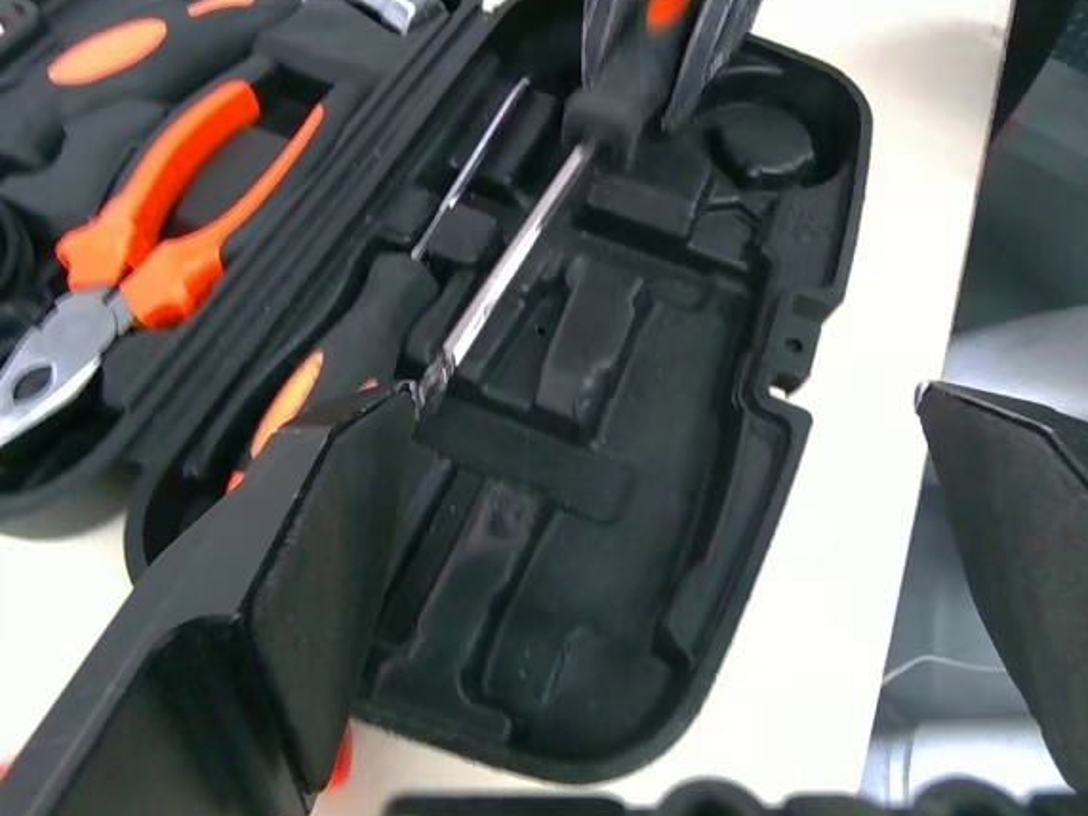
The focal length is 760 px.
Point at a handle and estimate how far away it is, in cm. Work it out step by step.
Location: (606, 115)
Opposite edges: (612, 50), (671, 85)
Apparent size = sqrt((671 - 612)^2 + (85 - 50)^2) = 69 px
Actual size: about 2.1 cm
Distance from the camera = focal length * actual size / apparent size = 760 * 2.1 / 69 = 23.1 cm
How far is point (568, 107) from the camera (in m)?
0.227
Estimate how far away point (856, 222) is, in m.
0.231
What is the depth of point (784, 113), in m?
0.265
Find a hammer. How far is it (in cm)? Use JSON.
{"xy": [159, 54], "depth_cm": 23.7}
